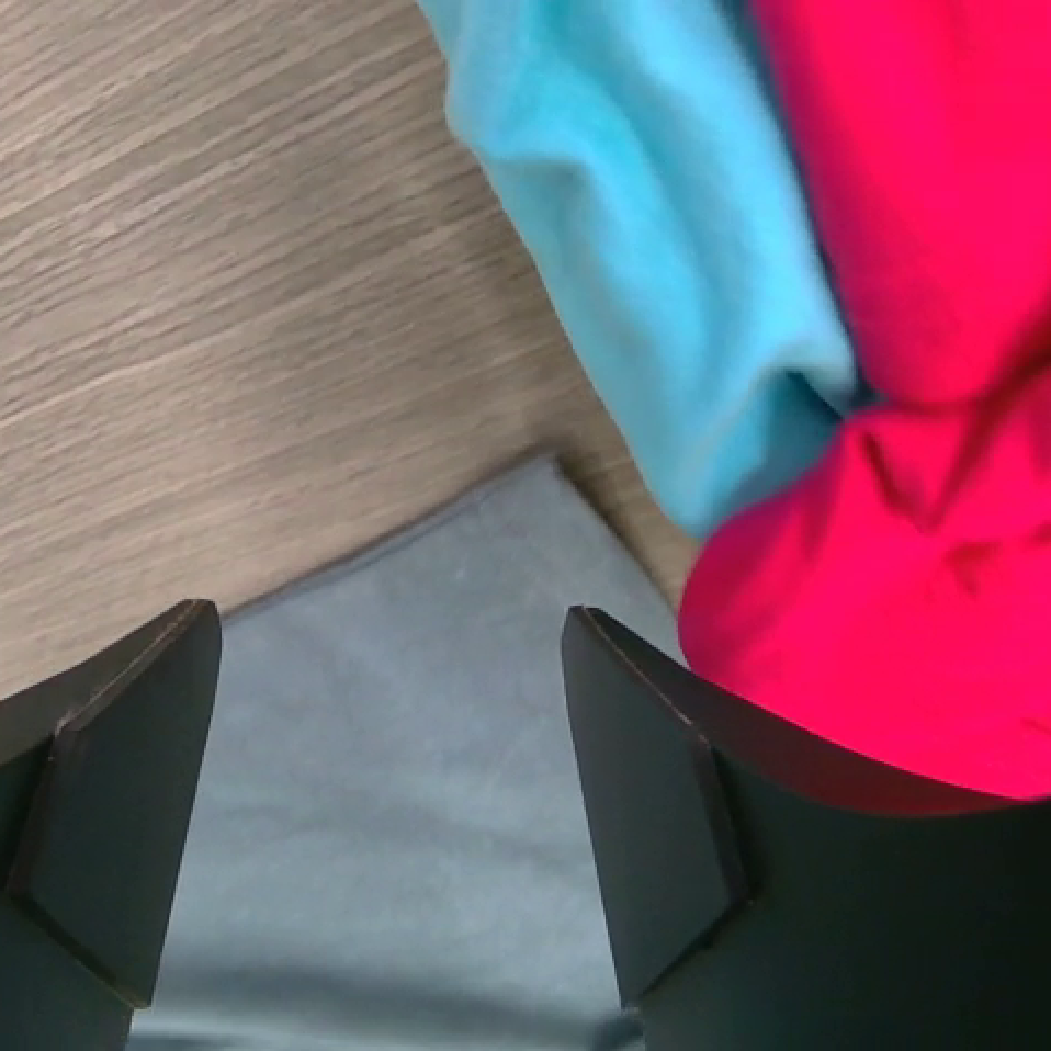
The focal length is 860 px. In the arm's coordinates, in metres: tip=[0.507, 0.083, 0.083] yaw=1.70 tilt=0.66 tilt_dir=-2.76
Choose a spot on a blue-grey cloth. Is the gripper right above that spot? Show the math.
Blue-grey cloth: pixel (389, 885)
Where the gripper would land: (437, 537)
Error right in the picture: about -0.012 m
Error up in the picture: about -0.102 m
Picture right, in the arm's axes = (cos(yaw), sin(yaw)) = (cos(1.70), sin(1.70)) = (-0.129, 0.992)
Picture up, in the arm's axes = (-sin(yaw), cos(yaw)) = (-0.992, -0.129)
Move = error right * picture right + error up * picture up = -0.012 * (-0.129, 0.992) + (-0.102) * (-0.992, -0.129) = (0.103, 0.001) m
Goal = tip + move = (0.507, 0.083) + (0.103, 0.001) = (0.610, 0.084) m
Length of the move = sqrt(0.103^2 + 0.001^2) = 0.103 m
Lined up (within 0.02 m)? 0.103 >= 0.02, so no
